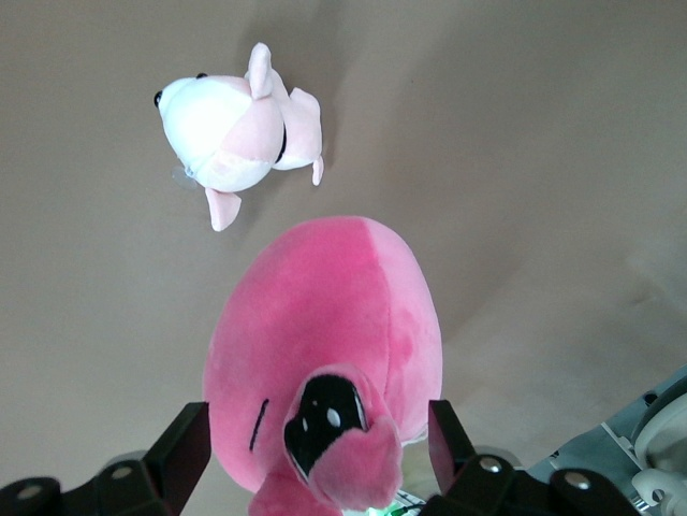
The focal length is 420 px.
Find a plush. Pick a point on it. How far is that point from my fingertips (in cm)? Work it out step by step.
Where the fingertips would meet: at (318, 411), depth ≈ 16.4 cm
Plush: at (323, 366), depth ≈ 17.4 cm
Ahead = object depth − fingertip depth = 17.4 − 16.4 = 1.0 cm
Right of the fingertips ≈ 0.1 cm
Down from the fingertips ≈ -1.5 cm
Straight-line distance = √(ahead² + right² + down²) = √(1.0² + 0.1² + (-1.5)²) = 1.8 cm
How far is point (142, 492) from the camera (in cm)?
9.8
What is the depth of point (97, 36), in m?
0.47
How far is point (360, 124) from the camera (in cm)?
50.5
